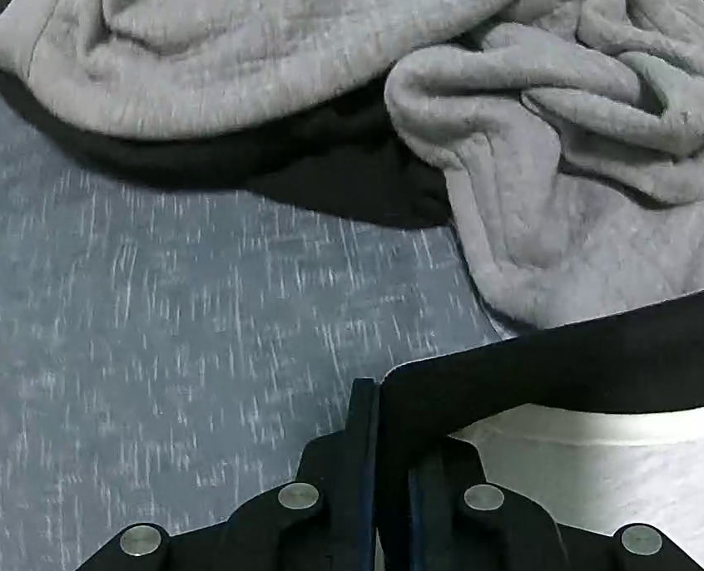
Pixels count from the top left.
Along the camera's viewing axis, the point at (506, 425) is five inches out.
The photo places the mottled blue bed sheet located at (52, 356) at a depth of eight inches.
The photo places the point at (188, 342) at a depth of eight inches.
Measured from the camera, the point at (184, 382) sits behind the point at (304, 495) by five inches.
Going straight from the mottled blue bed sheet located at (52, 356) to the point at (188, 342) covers three inches.
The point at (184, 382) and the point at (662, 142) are eight inches apart.
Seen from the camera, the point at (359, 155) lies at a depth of nine inches.
